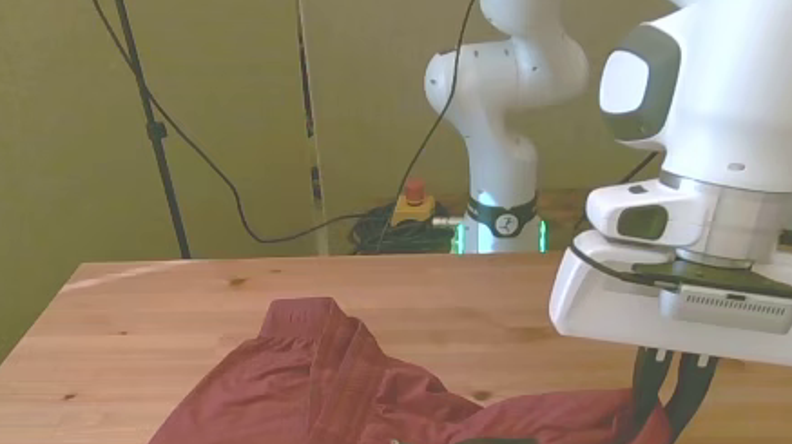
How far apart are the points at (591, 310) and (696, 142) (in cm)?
13.0
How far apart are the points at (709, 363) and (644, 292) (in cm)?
7.7
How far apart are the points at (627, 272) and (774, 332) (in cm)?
11.1
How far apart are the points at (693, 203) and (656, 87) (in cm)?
8.7
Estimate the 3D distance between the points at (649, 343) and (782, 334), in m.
0.09
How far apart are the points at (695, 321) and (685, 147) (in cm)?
12.2
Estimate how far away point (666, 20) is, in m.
0.49
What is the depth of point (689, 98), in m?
0.45
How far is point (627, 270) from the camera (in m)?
0.49
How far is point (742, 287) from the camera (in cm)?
48.5
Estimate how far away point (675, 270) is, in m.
0.48
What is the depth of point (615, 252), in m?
0.47
